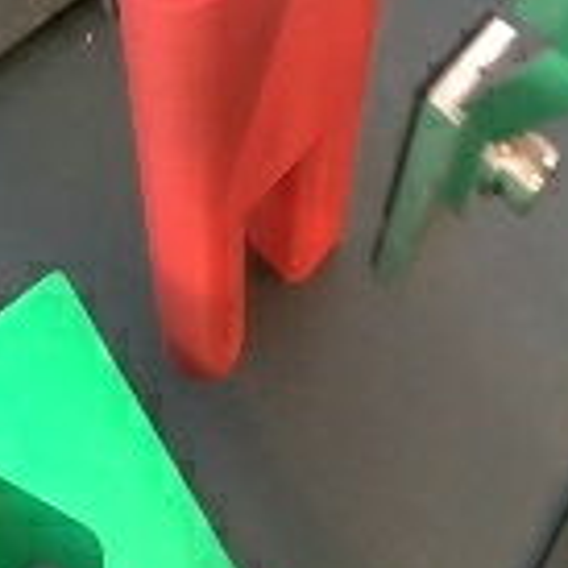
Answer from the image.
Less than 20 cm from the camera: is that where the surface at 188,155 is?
yes
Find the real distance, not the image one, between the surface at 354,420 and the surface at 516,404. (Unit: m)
0.046
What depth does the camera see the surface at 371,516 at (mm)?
173
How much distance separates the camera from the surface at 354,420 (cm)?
18.4
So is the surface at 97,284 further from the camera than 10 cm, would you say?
yes
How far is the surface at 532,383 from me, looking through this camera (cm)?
19.3
